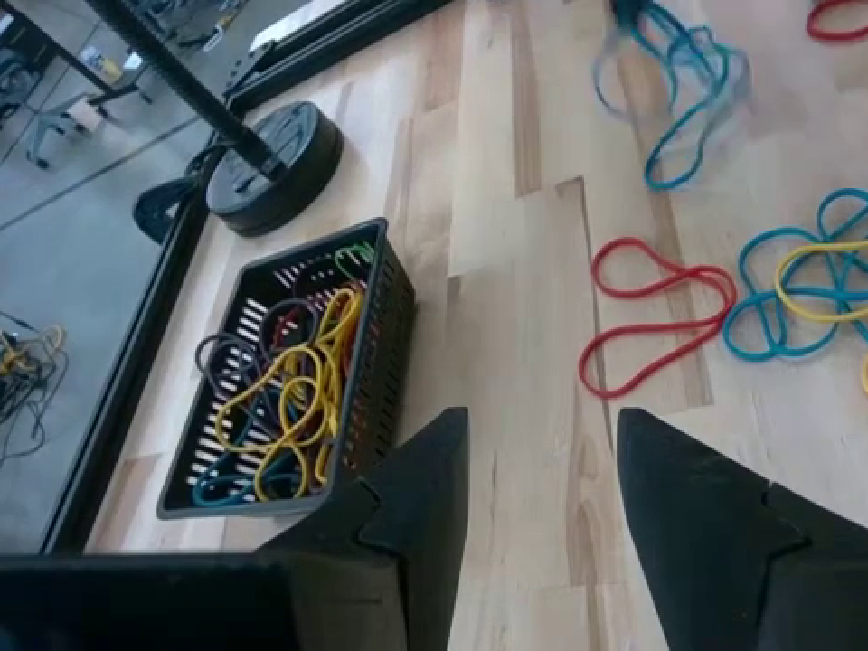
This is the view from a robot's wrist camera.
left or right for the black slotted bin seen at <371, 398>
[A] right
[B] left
B
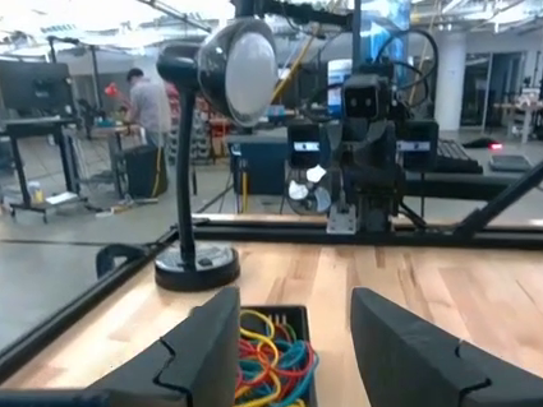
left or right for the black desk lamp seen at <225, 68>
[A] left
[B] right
A
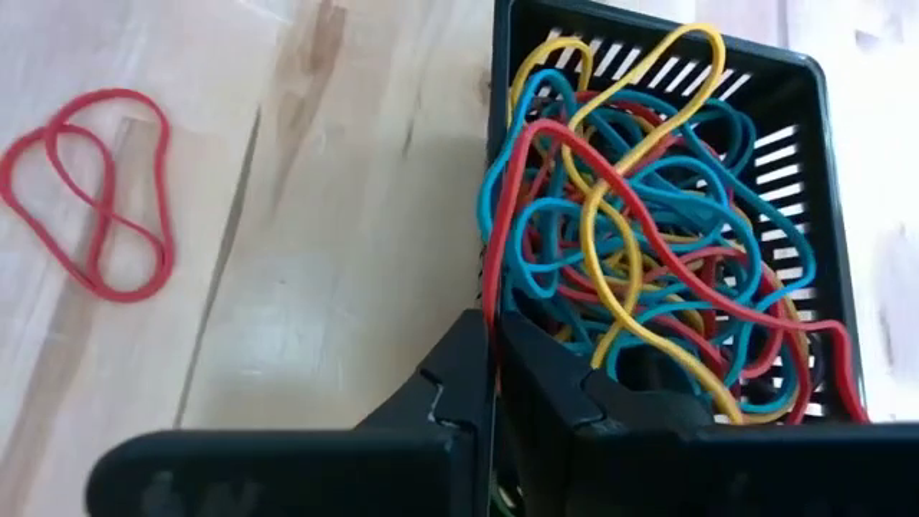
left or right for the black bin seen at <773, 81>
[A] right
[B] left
A
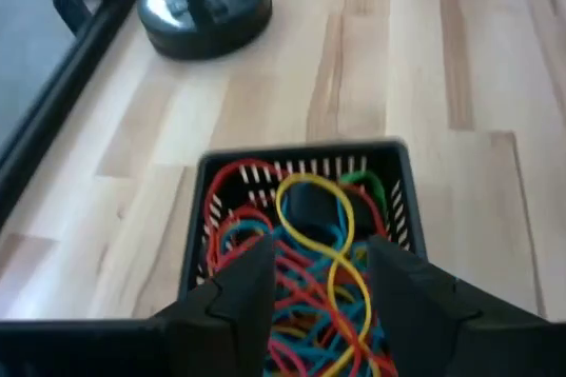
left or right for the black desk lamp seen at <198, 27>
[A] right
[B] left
B
